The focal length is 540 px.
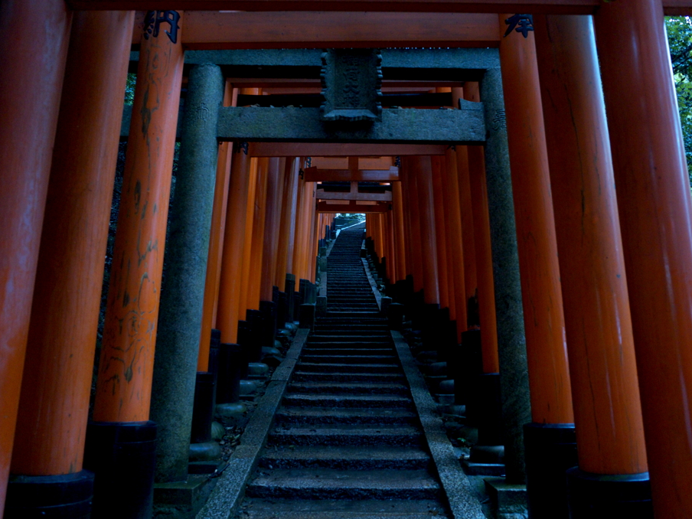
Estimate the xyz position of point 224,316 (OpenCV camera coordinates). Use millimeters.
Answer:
(-1542, 727, 6888)

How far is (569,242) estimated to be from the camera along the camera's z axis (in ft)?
8.48

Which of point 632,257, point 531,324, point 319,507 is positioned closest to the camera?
point 632,257

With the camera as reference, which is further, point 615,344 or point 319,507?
point 319,507

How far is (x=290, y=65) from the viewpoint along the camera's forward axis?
5.42 metres

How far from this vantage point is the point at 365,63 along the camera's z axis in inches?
196

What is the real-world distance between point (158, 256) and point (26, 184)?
5.44 feet

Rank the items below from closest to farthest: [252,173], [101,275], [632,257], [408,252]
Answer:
[632,257]
[101,275]
[252,173]
[408,252]

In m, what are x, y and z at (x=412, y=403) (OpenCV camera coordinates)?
(0.80, 1.74, 6.45)

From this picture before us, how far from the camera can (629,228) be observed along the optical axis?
6.92 ft

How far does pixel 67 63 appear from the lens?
2.77 metres

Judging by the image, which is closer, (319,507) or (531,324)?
(531,324)

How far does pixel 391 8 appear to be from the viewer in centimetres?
241

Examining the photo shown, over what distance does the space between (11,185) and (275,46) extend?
291 cm

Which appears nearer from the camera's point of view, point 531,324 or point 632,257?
point 632,257

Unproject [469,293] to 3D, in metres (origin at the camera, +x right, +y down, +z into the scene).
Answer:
(1.45, 0.40, 6.24)

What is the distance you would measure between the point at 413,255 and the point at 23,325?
9.98m

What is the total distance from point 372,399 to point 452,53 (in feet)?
13.1

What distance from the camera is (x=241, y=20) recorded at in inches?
179

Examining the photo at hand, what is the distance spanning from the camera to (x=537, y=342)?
133 inches

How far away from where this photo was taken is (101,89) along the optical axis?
2.74m

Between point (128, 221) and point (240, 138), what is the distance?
1708mm

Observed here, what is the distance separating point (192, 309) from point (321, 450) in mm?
1992
